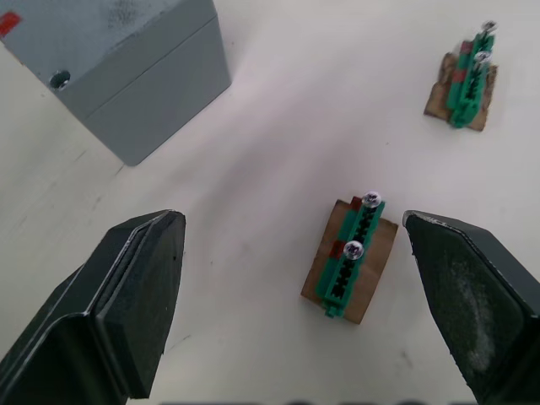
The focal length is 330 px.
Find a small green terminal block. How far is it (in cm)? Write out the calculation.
Pixel: (346, 259)
Endpoints: (325, 312), (371, 192)
Size in pixels = sqrt((371 - 325)^2 + (312 - 192)^2) = 129 px
True size: about 5.0 cm
Depth = focal length * true size / size in pixels = 330 * 5.0 / 129 = 12.8 cm
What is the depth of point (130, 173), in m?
0.164
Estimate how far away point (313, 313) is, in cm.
13.1
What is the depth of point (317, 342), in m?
0.127
